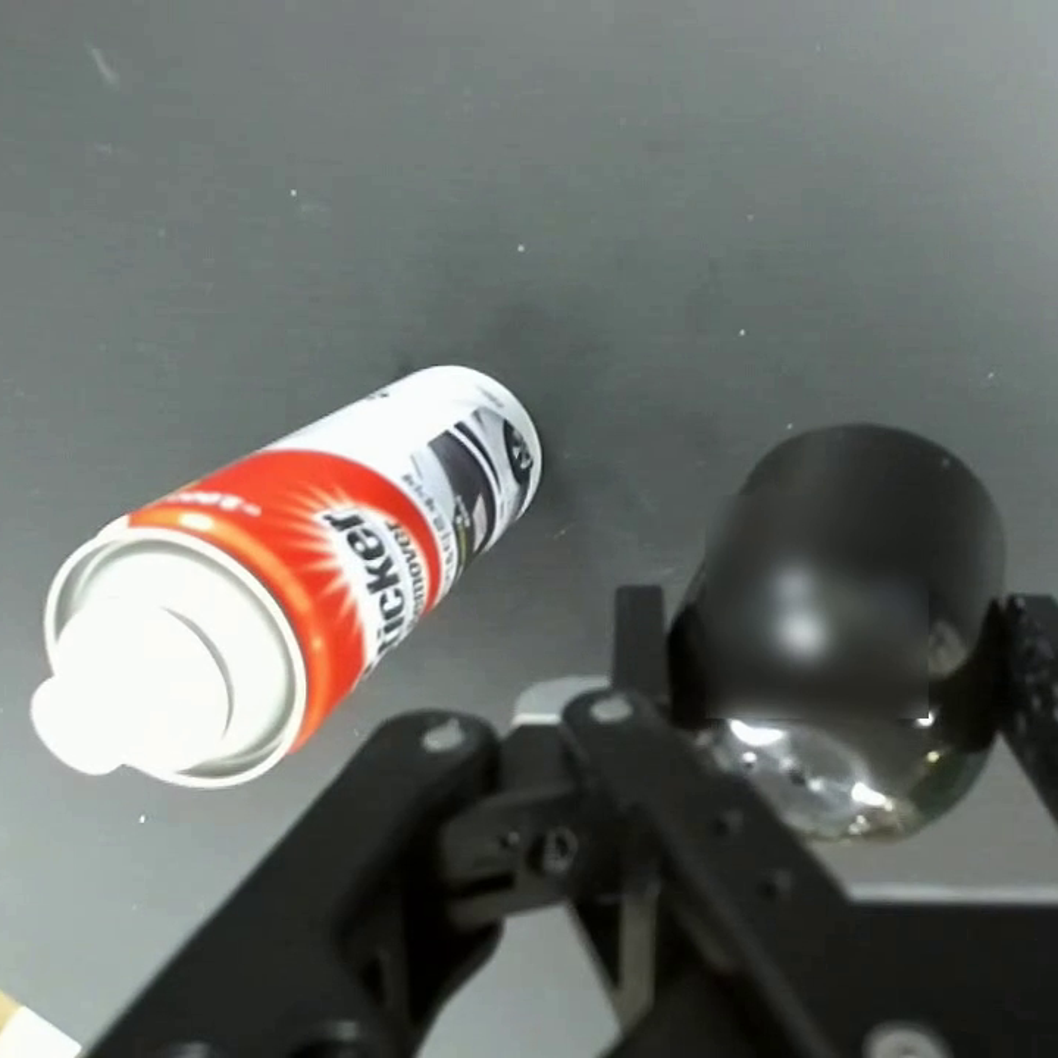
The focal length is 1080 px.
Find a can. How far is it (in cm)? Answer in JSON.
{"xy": [328, 559], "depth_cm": 20.3}
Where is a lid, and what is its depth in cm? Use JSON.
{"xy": [853, 589], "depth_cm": 15.1}
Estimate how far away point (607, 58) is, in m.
0.280
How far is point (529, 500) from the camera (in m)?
0.321
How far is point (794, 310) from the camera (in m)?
0.293
